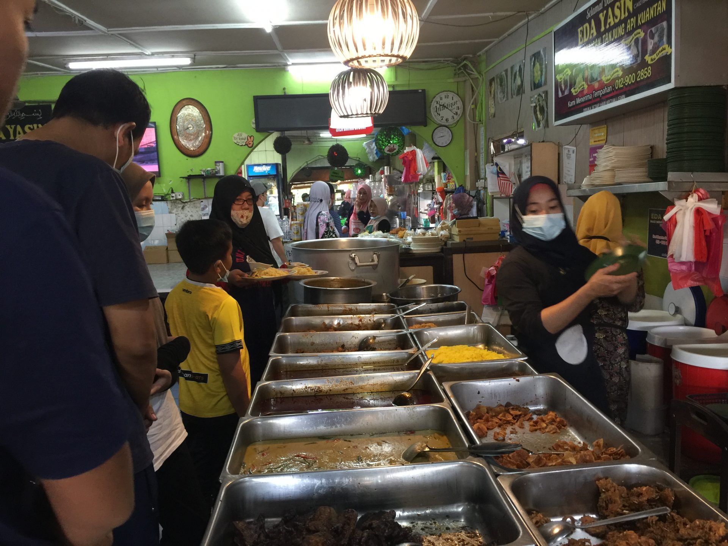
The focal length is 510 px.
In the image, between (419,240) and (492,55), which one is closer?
(419,240)

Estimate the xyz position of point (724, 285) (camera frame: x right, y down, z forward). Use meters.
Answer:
(2.16, 0.07, 3.04)

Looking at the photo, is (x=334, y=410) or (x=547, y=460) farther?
(x=334, y=410)

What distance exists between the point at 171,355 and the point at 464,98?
23.3 ft

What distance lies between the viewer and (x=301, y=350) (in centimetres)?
268

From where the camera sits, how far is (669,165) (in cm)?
299

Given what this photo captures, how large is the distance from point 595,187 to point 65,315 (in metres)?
3.78

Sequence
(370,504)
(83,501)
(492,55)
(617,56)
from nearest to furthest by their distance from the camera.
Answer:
(83,501)
(370,504)
(617,56)
(492,55)

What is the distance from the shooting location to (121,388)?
1.10 m

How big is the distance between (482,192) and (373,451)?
611 cm

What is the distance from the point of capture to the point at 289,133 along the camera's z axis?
14.7 m

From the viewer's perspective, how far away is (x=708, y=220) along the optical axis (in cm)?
275

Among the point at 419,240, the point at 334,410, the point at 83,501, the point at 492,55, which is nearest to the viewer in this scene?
the point at 83,501

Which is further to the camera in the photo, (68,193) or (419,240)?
(419,240)

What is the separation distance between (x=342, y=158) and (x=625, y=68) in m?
6.91

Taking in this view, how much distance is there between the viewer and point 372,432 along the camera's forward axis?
1.77m

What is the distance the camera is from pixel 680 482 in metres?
1.27

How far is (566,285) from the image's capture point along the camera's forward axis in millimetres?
2256

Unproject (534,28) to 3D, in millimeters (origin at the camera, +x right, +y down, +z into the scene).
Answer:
(1875, -2694, 5586)

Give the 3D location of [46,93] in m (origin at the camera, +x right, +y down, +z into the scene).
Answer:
(-4.80, -2.72, 7.66)

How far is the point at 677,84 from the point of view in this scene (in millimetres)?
2914

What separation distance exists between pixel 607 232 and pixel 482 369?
2015 mm

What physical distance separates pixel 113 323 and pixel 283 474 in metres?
0.58
